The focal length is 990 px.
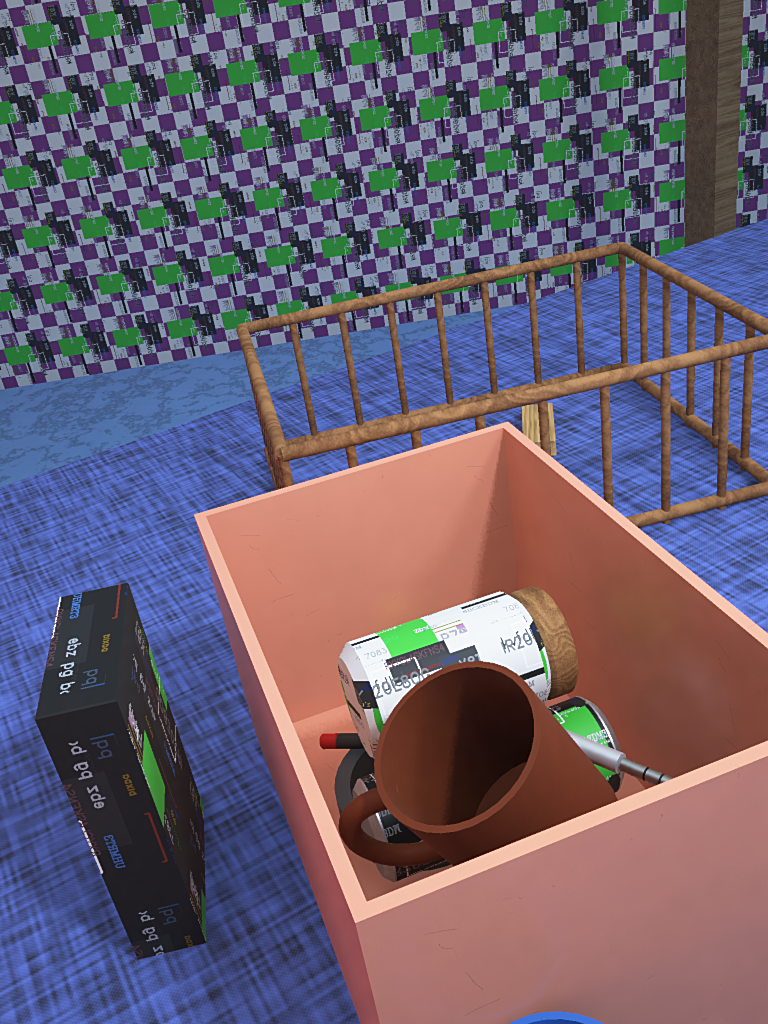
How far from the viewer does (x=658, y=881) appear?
14.27 inches

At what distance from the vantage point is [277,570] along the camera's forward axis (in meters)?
0.60

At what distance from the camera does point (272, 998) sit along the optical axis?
1.594ft

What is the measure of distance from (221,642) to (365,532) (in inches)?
7.82

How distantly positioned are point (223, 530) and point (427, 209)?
9.661 ft

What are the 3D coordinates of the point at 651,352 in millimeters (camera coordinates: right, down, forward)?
(297, -177, 1094)

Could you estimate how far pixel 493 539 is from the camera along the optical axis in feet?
2.10

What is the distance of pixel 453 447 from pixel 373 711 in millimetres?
197

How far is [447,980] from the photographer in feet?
1.14

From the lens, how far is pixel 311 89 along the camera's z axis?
3110 mm

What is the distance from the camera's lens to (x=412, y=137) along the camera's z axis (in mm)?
3202

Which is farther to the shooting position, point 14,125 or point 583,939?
point 14,125

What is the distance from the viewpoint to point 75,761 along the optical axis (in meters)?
0.45

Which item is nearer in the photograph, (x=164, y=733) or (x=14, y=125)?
(x=164, y=733)

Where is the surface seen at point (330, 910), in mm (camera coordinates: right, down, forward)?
(-23, 173, 429)

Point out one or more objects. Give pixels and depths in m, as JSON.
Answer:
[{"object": "mug", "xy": [470, 768], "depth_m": 0.468}, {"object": "jar", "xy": [456, 637], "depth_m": 0.477}]

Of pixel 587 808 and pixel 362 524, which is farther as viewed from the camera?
pixel 362 524

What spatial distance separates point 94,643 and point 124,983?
18.1 centimetres
